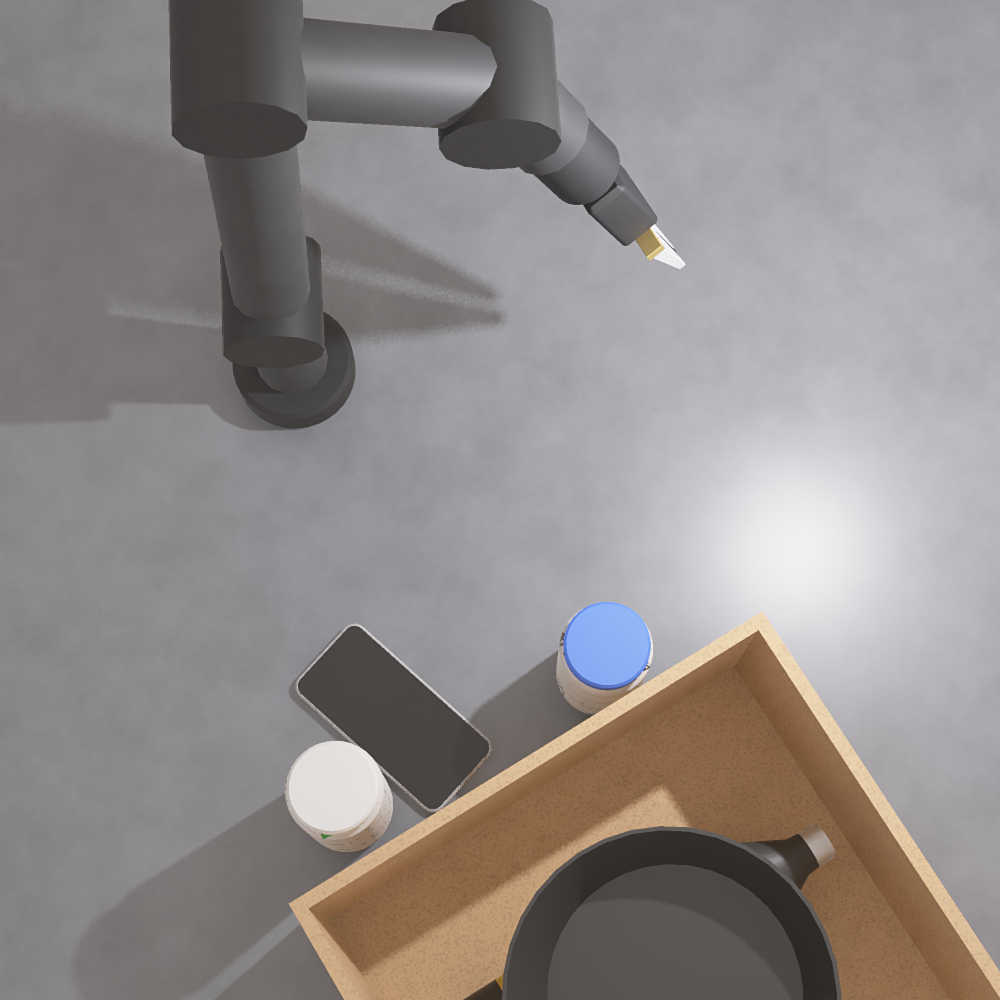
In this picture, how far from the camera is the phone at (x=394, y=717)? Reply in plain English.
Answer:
The camera sees the phone at (x=394, y=717) at a depth of 1.62 meters.
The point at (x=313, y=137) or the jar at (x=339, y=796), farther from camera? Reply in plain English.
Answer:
Between the jar at (x=339, y=796) and the point at (x=313, y=137), the one that lies farther from the camera is the point at (x=313, y=137).
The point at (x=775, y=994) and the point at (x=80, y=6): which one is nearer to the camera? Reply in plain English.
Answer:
Out of the point at (x=775, y=994) and the point at (x=80, y=6), closest to the camera is the point at (x=775, y=994).
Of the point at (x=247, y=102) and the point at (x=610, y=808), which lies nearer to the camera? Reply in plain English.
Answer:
Comparing the point at (x=247, y=102) with the point at (x=610, y=808), the nearer to the camera is the point at (x=247, y=102).
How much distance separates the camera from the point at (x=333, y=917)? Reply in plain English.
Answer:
Looking through the camera, the point at (x=333, y=917) is about 1.59 meters away.
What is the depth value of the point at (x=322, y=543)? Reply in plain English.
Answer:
The scene depth at the point at (x=322, y=543) is 1.67 meters.
